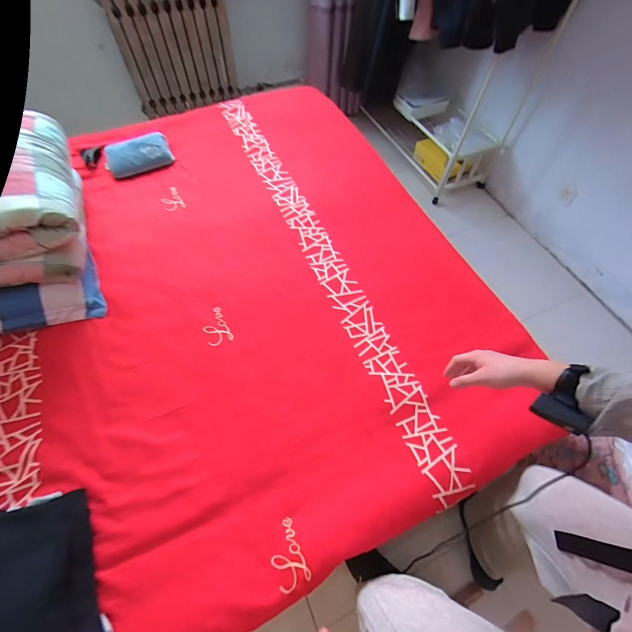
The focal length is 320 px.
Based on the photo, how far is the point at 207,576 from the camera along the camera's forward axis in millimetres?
668

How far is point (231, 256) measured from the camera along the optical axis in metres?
1.111

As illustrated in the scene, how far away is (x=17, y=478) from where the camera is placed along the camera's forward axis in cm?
76.6

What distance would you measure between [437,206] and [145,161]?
1772 mm

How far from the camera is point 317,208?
135.3 cm

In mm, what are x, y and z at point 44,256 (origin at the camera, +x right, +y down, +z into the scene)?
(-763, -168, 887)

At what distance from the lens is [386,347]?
3.125 feet

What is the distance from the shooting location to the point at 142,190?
1270 millimetres

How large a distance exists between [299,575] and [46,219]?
1.065 metres

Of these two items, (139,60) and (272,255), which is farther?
(139,60)

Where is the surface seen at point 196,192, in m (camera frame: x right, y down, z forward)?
(-0.469, -0.482, 1.235)

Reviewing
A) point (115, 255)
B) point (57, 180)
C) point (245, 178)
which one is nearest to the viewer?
point (57, 180)

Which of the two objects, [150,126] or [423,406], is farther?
[150,126]

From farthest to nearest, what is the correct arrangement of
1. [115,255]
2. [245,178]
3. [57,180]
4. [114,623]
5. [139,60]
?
[139,60] → [245,178] → [115,255] → [57,180] → [114,623]

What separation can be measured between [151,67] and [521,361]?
222.3 centimetres

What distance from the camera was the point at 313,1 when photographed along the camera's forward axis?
1719mm

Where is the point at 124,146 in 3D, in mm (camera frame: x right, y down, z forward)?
(-766, -678, 1262)

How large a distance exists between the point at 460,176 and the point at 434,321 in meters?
1.739

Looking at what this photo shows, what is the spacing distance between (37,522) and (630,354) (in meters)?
2.365

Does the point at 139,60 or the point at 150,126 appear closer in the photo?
the point at 150,126

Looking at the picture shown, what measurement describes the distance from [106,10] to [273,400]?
1954 millimetres

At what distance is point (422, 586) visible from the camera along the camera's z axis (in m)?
0.618

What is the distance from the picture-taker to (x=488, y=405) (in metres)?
0.851
